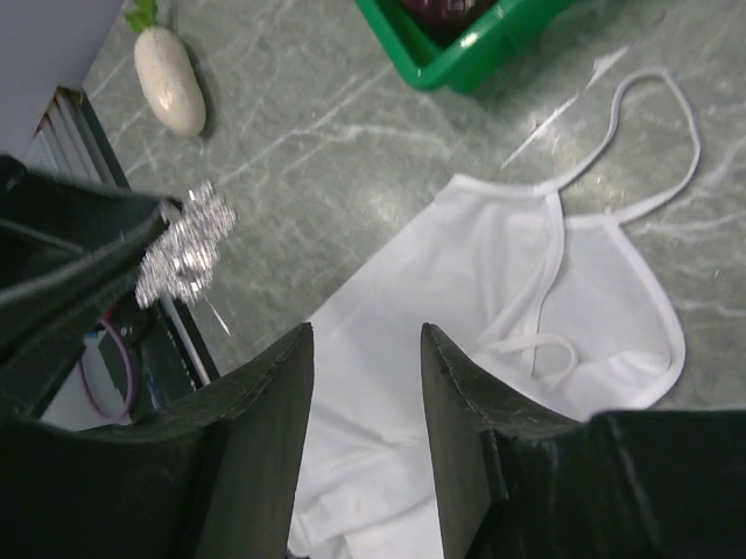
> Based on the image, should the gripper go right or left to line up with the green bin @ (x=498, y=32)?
Right
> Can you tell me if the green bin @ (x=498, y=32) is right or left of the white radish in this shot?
Right
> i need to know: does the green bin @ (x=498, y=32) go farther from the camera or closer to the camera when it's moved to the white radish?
Farther
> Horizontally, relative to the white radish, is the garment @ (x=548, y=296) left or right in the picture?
Right
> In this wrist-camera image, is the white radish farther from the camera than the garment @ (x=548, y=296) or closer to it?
Farther
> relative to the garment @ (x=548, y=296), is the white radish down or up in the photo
Up
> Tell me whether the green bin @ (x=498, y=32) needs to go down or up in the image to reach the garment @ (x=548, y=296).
Down
